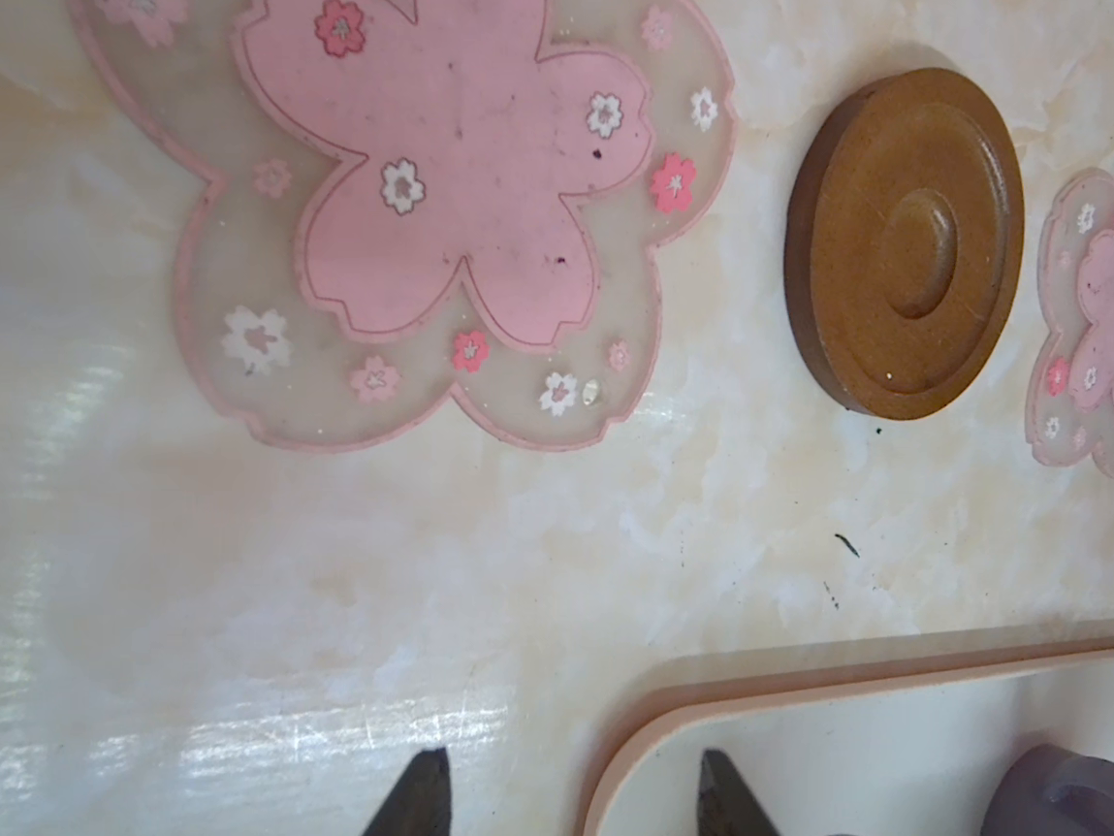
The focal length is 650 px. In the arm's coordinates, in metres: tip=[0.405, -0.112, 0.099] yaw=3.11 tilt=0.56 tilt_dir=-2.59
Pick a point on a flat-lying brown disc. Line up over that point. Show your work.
Flat-lying brown disc: at (906, 216)
Going straight down, the gripper lands at: (423, 564)
Offset right in the image ≈ 0.167 m
Offset up in the image ≈ 0.089 m
Image right, in the arm's axes = (cos(yaw), sin(yaw)) = (cos(3.11), sin(3.11)) = (-1.000, 0.032)
Image up, in the arm's axes = (-sin(yaw), cos(yaw)) = (-0.032, -1.000)
Move = offset right · image right + offset up · image up = 0.167 · (-1.000, 0.032) + 0.089 · (-0.032, -1.000) = (-0.170, -0.084) m
Goal = tip + move = (0.405, -0.112) + (-0.170, -0.084) = (0.235, -0.196) m
Distance to move = √((-0.170)² + (-0.084)²) = 0.190 m
Lined up before the move (within 0.02 m)? 0.190 ≥ 0.02, so no
